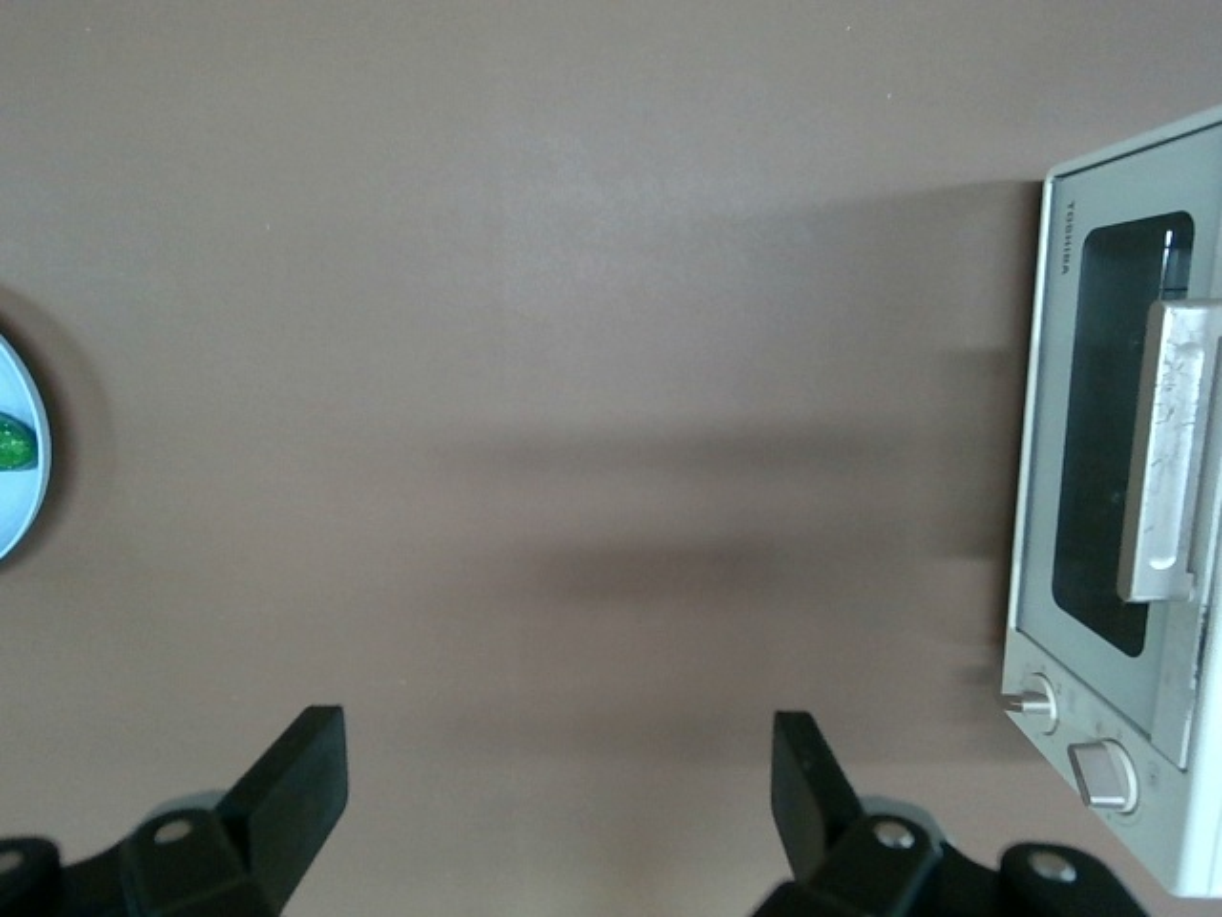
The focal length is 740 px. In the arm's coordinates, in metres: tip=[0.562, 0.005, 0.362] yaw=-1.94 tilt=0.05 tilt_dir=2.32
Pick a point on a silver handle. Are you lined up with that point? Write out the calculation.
Silver handle: pixel (1175, 451)
Going straight down, the gripper lands at: (619, 445)
Gap right in the image ≈ 0.246 m
Gap up in the image ≈ 0.022 m
Image right, in the arm's axes = (cos(yaw), sin(yaw)) = (cos(-1.94), sin(-1.94)) = (-0.361, -0.933)
Image up, in the arm's axes = (-sin(yaw), cos(yaw)) = (0.933, -0.361)
Move = gap right * image right + gap up * image up = 0.246 * (-0.361, -0.933) + 0.022 * (0.933, -0.361) = (-0.068, -0.237) m
New position = tip + move = (0.562, 0.005) + (-0.068, -0.237) = (0.494, -0.232) m
Length of the move = sqrt((-0.068)^2 + (-0.237)^2) = 0.247 m
Lined up (within 0.02 m)? 0.247 >= 0.02, so no
